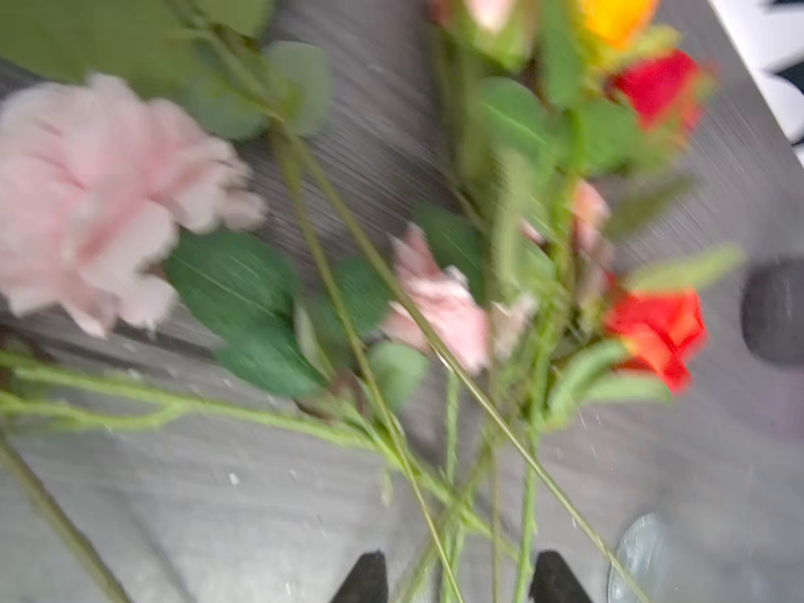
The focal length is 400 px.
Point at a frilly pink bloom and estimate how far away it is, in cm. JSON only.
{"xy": [87, 200], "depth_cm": 10.5}
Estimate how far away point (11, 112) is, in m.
0.10
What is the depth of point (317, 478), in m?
0.20
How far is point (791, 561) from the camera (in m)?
0.52
